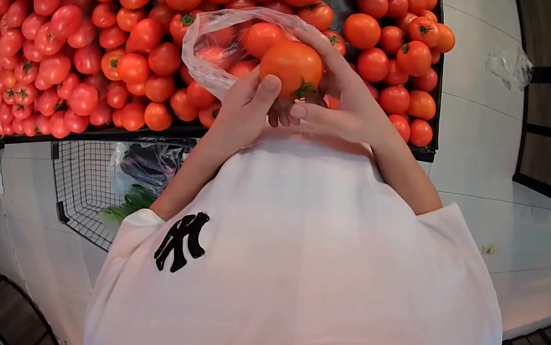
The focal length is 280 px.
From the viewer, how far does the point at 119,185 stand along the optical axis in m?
1.124

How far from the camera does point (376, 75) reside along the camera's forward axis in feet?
1.530

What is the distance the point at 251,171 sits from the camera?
30.0 centimetres

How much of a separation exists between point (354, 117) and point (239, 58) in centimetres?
27.5

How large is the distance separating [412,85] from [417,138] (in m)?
0.121

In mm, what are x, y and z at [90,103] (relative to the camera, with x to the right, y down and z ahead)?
(-407, -164, 498)

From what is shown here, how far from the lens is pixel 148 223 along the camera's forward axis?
0.345m

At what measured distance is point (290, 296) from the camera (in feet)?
0.615

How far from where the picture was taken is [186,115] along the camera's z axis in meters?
0.523

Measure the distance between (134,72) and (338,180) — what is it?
1.363 feet

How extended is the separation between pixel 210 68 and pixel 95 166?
104.8 centimetres

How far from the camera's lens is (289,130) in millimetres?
362

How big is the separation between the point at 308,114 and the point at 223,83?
5.62 inches

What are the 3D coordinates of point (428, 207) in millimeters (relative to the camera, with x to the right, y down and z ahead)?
(238, 49, 377)

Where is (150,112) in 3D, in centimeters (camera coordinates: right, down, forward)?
(-24.6, -12.3, 49.8)

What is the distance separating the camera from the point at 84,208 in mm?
1045

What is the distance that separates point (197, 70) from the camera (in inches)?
14.37
